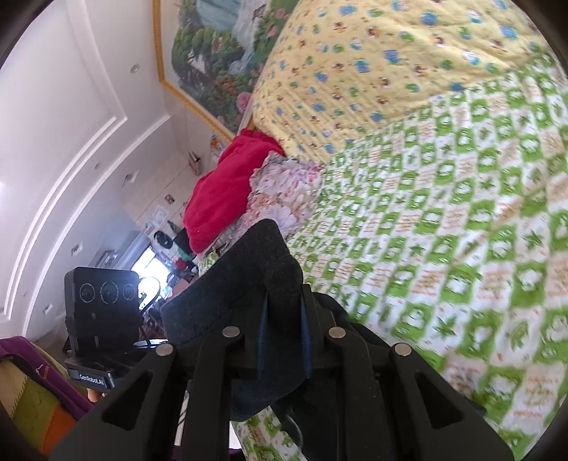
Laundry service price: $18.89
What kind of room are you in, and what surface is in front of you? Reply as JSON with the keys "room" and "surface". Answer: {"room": "bedroom", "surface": "bed with a green and white patterned sheet"}
When you look at this picture and think about how far things are from the camera, which would you say is nearer, the pink floral cloth at x=288, y=191 or the yellow quilt at x=391, y=64? Answer: The yellow quilt
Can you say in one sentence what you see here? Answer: I see a tilted view of a bedroom, with a dark piece of cloth at my gripper and a bed covered in patterned fabric.
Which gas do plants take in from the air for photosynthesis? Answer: Carbon dioxide
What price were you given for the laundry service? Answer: The laundry service price is $18.89.
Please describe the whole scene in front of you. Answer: The view is tilted and shows a bed with a green and white patterned sheet, a yellow printed quilt, and red and pink floral fabrics. Dark cloth is close to my gripper in the foreground. Behind the bed there are pale walls, a large framed picture of a landscape and some clutter in the distance.
